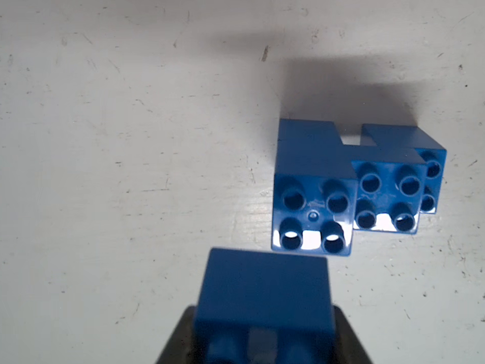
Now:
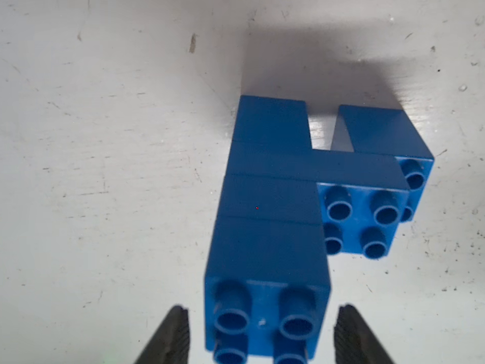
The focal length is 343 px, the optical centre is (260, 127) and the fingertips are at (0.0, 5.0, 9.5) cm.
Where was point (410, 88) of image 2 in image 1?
[443, 101]
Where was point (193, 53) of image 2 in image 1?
[264, 61]
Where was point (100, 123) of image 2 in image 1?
[175, 120]
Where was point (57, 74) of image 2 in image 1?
[150, 75]
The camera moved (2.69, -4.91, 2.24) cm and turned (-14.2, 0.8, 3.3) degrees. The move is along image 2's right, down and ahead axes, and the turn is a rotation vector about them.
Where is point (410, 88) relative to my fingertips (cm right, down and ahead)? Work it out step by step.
Match in image 1: (443, 101)
Lens distortion: small
Corrected for the turn = (443, 101) rotated by (14.2, -0.8, -3.3) degrees = (442, 1)
Shift in y = 1 − 88 = -87 px
Pixels from centre = 1 − 127 = -126 px
Depth = (focal length × move down − pixels from centre × move ahead) ÷ shift = (343 × (-4.91) − (-126) × 2.24) ÷ (-87) = (-1684.13 − (-282.24)) ÷ (-87) = -1401.89 ÷ (-87) = 16.1 cm
Right of the camera = (x − centre x) × depth ÷ focal length = (410 − 260) × 16.1 ÷ 343 = 7.0 cm
Down from the camera = (y − centre y) × depth ÷ focal length = (88 − 127) × 16.1 ÷ 343 = -1.8 cm
From the fingertips = (right, down, depth) − fingertips = (7.0, -1.8, 16.1) − (0.0, 5.0, 9.5) = (7.0, -6.8, 6.6) cm
If I closed now, would that point be between the fingertips? no
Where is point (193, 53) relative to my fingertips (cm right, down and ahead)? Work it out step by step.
Match in image 1: (264, 61)
Lens distortion: small
Corrected for the turn = (264, 61) rotated by (14.2, -0.8, -3.3) degrees = (253, -34)
Shift in y = -34 − 53 = -87 px
Pixels from centre = -34 − 127 = -161 px
Depth = (focal length × move down − pixels from centre × move ahead) ÷ shift = (343 × (-4.91) − (-161) × 2.24) ÷ (-87) = (-1684.13 − (-360.64)) ÷ (-87) = -1323.49 ÷ (-87) = 15.2 cm
Right of the camera ≈ -3.0 cm
Down from the camera ≈ -3.1 cm
From the fingertips = (right, down, depth) − fingertips = (-3.0, -3.1, 15.2) − (0.0, 5.0, 9.5) = (-3.0, -8.1, 5.7) cm
If I closed now, would that point be between the fingertips? no
